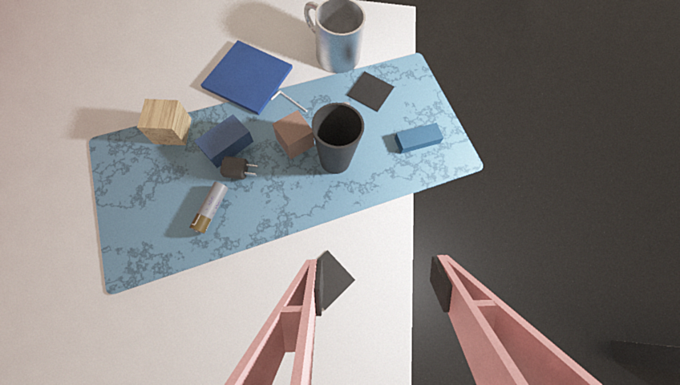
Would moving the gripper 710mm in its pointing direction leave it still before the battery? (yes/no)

no

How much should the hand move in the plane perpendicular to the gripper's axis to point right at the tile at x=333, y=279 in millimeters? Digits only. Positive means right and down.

(-19, 194)

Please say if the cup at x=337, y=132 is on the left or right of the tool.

left

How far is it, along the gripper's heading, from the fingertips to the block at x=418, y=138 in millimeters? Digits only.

380

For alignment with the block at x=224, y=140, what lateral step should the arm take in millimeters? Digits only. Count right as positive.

-173

